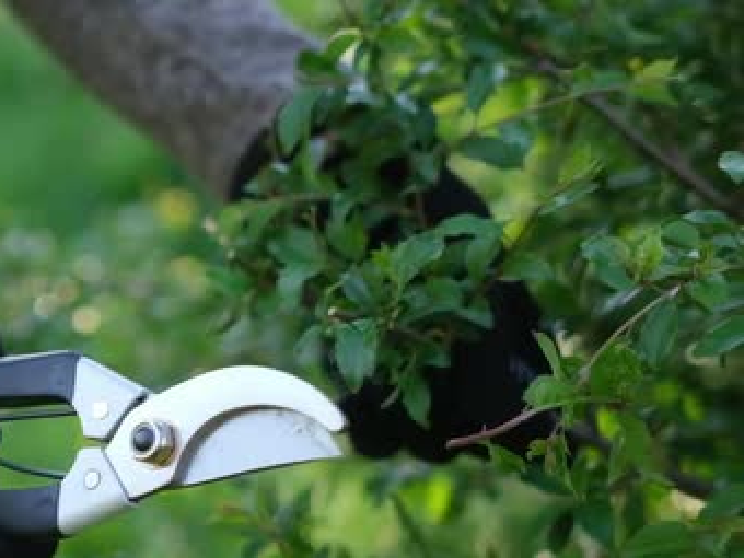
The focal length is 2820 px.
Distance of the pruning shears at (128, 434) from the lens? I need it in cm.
Approximately 86.9 cm
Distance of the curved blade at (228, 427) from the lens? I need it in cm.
Approximately 85.0 cm
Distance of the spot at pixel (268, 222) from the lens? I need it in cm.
Approximately 95.0 cm
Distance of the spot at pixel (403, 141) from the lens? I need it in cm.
Approximately 95.6 cm
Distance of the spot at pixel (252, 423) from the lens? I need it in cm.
Approximately 84.3 cm
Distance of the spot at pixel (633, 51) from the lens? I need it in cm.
Approximately 97.5 cm
